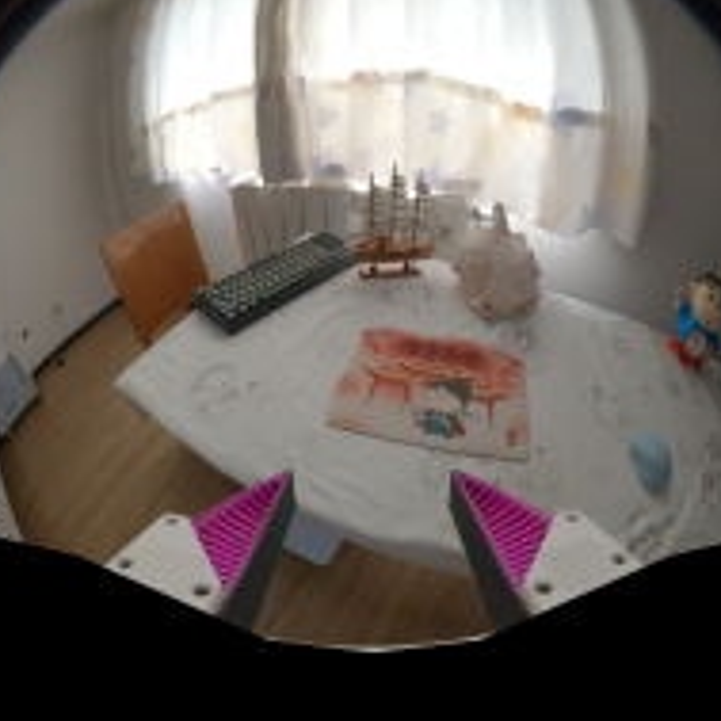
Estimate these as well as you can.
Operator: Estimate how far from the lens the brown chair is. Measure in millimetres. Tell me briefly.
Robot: The depth is 881 mm.
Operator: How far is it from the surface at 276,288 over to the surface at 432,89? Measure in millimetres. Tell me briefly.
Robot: It comes to 623 mm.
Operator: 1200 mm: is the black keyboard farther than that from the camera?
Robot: no
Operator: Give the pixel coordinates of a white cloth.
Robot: 291,375
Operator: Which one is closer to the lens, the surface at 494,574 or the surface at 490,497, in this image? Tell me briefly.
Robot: The surface at 494,574 sits closer.
